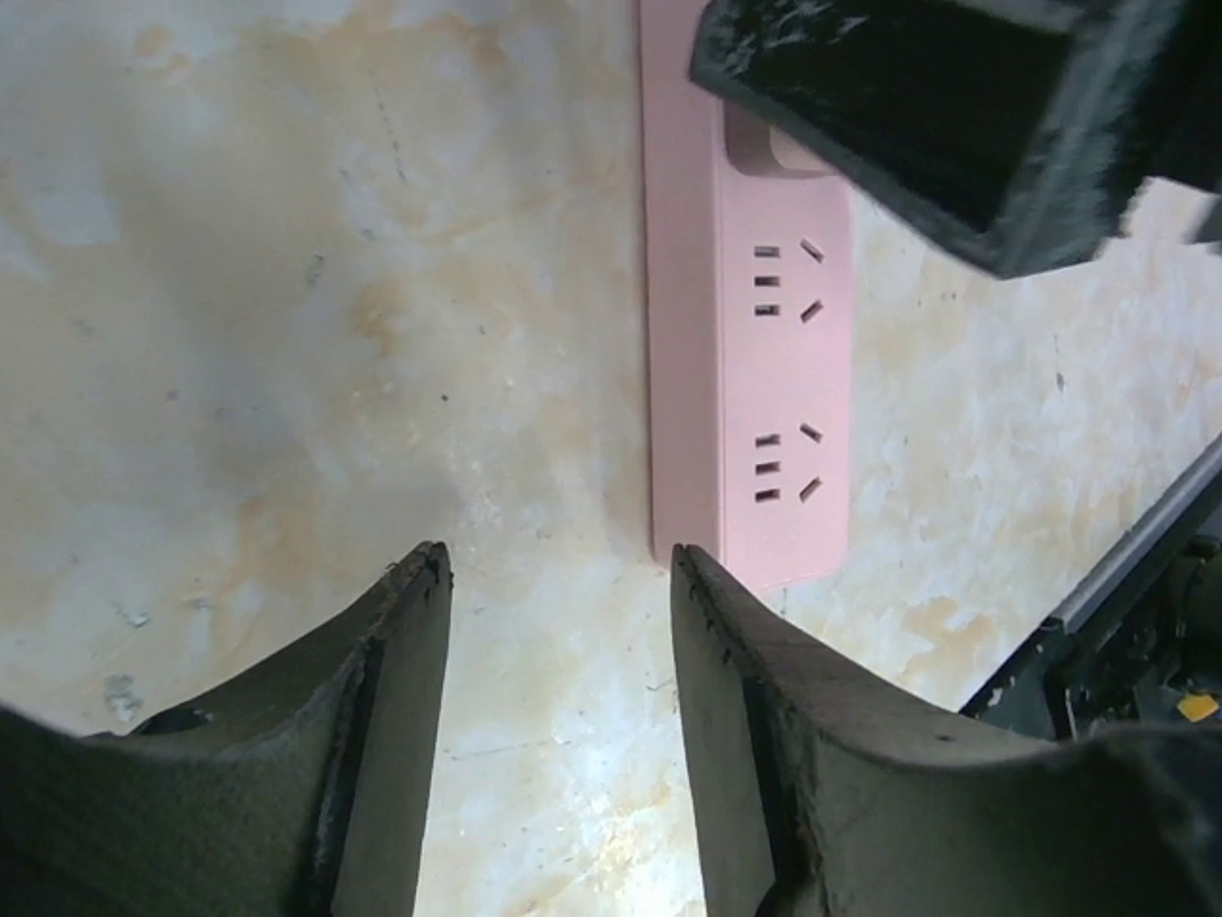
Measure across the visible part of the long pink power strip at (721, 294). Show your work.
Real size ≈ 4.9 cm
Endpoints: (647, 296), (853, 291)
Size in pixels = √((853 − 647)² + (296 − 291)²) = 206 px
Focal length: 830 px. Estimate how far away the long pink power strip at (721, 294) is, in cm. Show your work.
Distance from the camera = focal length × real size / size in pixels = 830 × 4.9 / 206 = 19.7 cm
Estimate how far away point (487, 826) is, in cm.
19.1
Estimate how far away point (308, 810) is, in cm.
6.3
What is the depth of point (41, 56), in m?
0.131
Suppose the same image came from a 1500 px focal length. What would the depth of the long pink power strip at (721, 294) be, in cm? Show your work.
Distance from the camera = focal length × real size / size in pixels = 1500 × 4.9 / 206 = 35.7 cm
